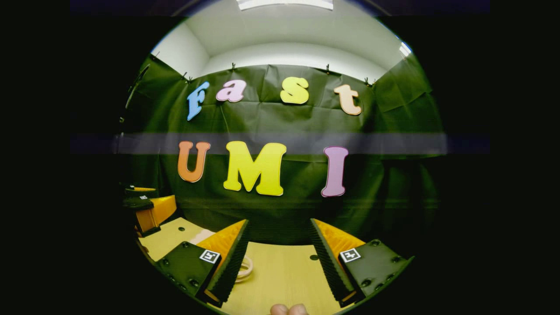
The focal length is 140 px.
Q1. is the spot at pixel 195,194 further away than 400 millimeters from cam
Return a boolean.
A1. true

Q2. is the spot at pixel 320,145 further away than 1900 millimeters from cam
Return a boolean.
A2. false

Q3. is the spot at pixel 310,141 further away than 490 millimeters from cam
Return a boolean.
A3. true

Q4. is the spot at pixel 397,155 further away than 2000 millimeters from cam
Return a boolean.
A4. false

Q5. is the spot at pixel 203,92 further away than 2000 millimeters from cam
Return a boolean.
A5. false

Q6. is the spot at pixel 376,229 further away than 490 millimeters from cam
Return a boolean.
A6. true

